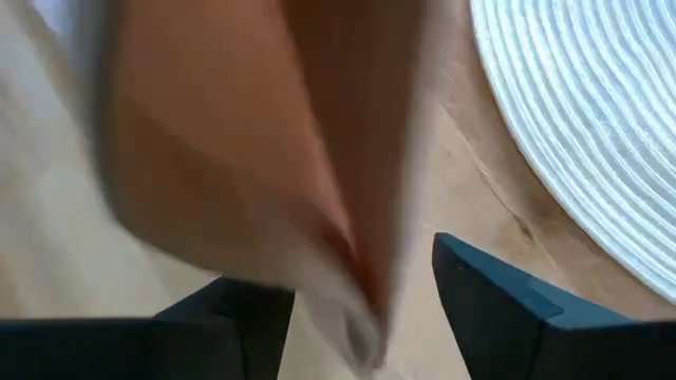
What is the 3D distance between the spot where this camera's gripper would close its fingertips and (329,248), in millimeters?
67

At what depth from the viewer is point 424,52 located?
0.164m

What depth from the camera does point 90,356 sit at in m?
0.034

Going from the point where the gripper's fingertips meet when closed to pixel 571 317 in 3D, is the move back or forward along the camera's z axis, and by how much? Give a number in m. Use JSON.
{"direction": "back", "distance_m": 0.050}

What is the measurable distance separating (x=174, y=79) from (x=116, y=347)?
0.616 feet

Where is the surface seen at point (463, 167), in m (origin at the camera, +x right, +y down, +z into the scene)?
(0.058, -0.011, 0.159)

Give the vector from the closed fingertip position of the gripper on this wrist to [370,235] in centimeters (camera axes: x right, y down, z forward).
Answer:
(0.6, 0.4, 6.4)

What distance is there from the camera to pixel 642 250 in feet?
0.470

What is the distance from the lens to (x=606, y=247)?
0.146 m

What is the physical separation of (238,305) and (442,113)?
133 mm

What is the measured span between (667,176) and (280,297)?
0.166 m

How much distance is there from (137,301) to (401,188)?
0.159 m

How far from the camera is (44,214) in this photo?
205 mm

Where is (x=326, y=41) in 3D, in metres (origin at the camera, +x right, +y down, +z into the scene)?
(-0.005, -0.076, 0.174)

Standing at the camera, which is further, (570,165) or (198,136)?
(198,136)

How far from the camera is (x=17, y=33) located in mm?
210

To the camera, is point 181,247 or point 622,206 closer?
point 622,206

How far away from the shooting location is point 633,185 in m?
0.145

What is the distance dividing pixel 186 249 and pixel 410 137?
5.26 inches

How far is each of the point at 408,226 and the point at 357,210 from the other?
0.088 ft

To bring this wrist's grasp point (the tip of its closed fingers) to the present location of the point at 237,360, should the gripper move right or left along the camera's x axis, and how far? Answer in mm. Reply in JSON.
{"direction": "left", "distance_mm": 27}

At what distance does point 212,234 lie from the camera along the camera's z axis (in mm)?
185

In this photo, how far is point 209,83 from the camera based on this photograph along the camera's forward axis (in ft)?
0.612

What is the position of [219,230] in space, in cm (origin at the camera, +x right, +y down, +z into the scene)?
(-6.4, 2.2, 18.4)
